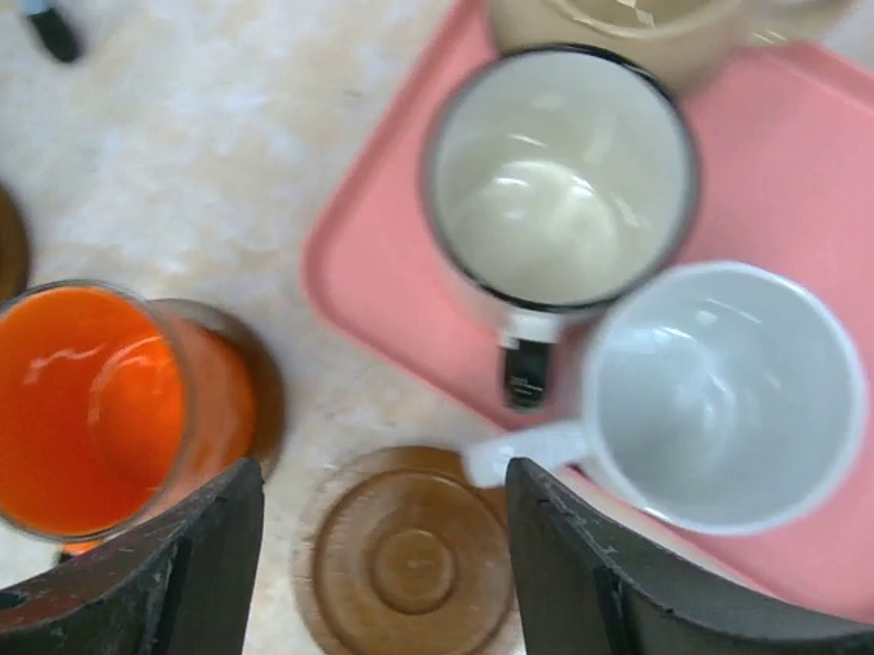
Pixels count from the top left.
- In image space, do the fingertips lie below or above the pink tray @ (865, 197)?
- Below.
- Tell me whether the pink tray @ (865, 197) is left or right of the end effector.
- Right.
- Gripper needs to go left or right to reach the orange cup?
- Left.
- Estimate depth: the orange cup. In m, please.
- 0.307 meters.
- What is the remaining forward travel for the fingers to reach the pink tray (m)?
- 0.175 meters.
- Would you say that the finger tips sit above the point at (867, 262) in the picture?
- No.
